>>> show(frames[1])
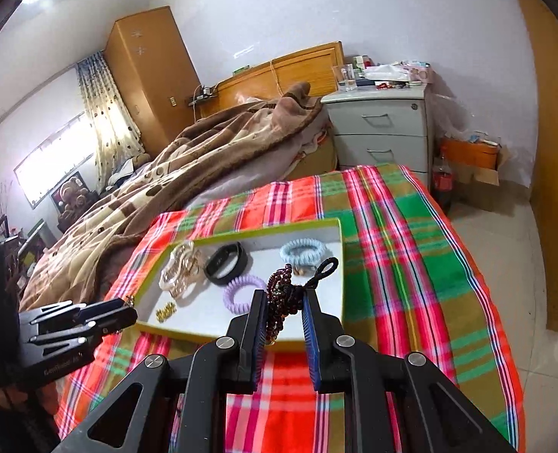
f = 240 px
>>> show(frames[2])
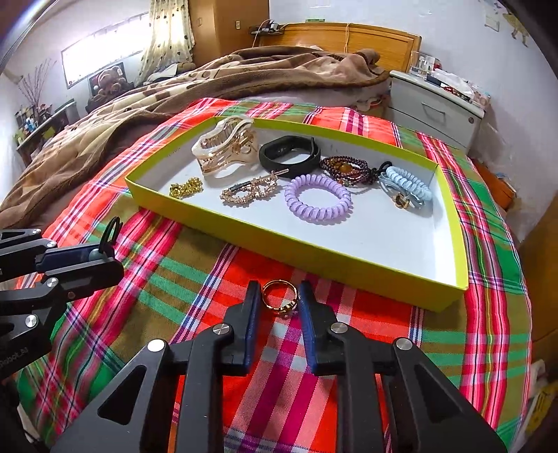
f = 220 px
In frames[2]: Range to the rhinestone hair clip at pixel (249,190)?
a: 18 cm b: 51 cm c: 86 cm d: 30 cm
a
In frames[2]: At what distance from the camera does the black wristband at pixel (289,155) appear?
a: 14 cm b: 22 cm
b
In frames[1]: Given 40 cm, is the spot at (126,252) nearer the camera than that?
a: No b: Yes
a
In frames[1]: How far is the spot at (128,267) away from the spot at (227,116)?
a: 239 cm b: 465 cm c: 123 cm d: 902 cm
c
